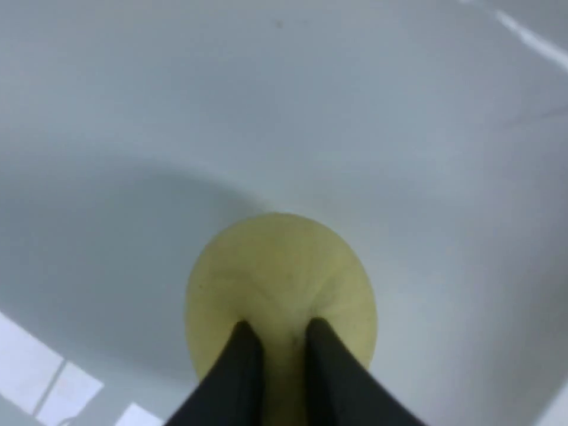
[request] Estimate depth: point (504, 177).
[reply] 6.4in.
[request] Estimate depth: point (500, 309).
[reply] 6.3in.
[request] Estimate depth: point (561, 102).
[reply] 6.0in.
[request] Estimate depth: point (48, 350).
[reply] 6.7in.
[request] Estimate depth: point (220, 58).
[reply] 6.6in.
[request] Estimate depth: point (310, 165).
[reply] 6.6in.
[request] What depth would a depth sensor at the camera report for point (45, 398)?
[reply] Close to 6.7in.
